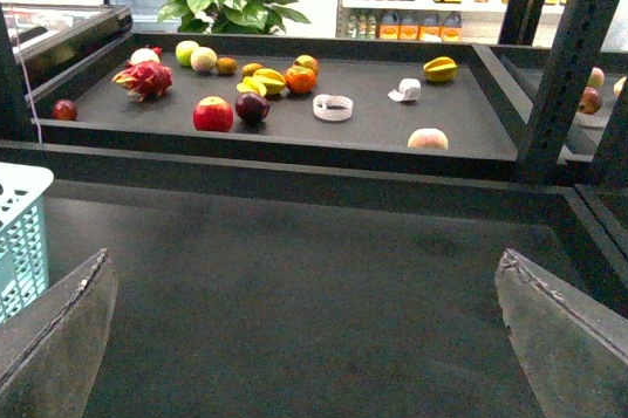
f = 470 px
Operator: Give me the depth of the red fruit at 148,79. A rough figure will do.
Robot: About 125 cm
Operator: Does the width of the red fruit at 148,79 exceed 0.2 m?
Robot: No
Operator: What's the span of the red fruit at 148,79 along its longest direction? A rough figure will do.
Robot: About 13 cm
